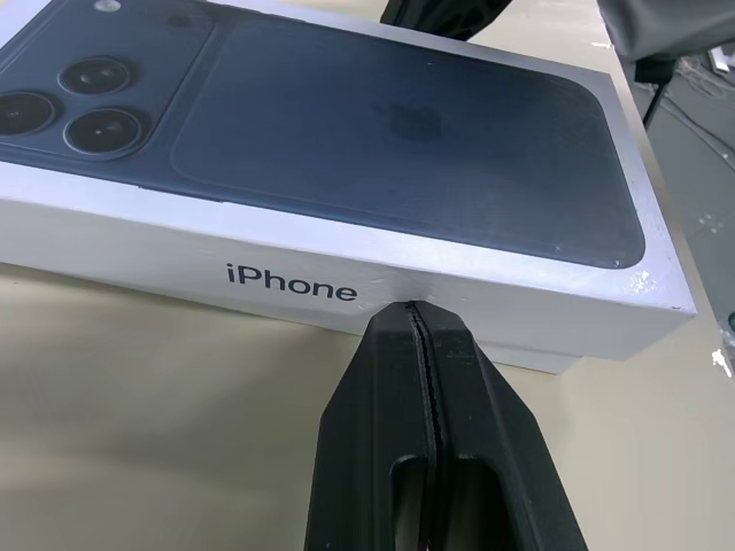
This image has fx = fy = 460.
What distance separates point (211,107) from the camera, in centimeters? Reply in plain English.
From the viewpoint of this photo, point (211,107) is 10.4 centimeters away.
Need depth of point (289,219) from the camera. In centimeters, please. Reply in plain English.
Along the camera's viewing axis, point (289,219) is 8.9 centimeters out.
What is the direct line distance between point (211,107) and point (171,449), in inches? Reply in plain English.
Straight-line distance, point (211,107) to point (171,449): 3.1 inches.
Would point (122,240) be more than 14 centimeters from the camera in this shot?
no
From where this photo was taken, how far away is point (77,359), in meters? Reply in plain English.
The range from the camera to point (77,359) is 0.109 meters.
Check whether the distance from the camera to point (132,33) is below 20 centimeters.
yes
